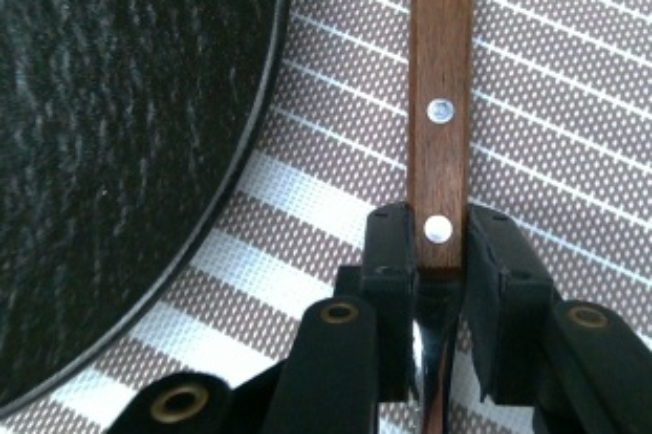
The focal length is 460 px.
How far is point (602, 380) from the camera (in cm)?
5.4
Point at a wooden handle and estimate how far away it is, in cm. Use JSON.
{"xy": [426, 187], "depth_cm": 8.9}
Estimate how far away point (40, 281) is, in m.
0.104
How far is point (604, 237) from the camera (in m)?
0.112
